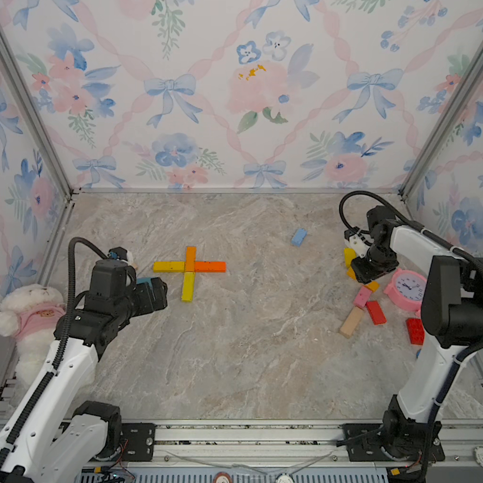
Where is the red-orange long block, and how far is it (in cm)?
(200, 266), 102.3 cm
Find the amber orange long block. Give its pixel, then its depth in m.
(192, 257), 1.052 m
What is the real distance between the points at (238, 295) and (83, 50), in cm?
75.4
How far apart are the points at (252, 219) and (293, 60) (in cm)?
47.5
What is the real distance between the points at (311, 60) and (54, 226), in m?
0.94
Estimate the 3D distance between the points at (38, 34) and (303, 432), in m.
1.11
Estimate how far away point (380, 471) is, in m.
0.73
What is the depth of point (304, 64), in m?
0.93
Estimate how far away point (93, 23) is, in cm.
84.7
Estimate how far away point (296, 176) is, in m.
1.22
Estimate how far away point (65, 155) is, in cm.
113.9
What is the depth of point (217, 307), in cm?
95.7
